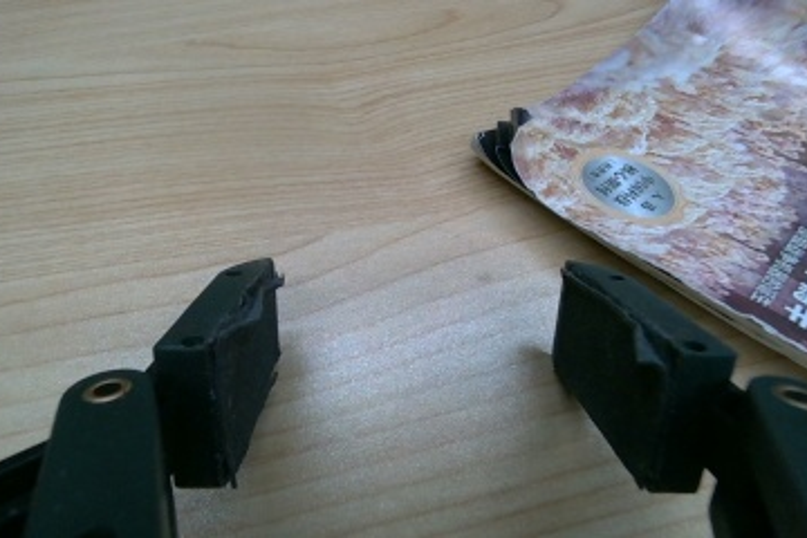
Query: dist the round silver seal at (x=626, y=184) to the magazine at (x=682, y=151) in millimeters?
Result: 24 mm
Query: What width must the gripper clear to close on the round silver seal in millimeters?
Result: 24 mm
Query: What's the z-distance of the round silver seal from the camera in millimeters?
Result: 132 mm
